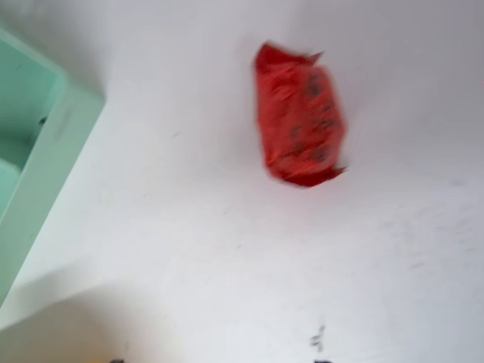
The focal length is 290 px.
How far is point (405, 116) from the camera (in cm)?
18.2
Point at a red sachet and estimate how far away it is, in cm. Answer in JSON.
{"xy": [299, 111], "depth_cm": 16.5}
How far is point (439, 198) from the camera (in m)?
0.17
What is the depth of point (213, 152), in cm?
22.3
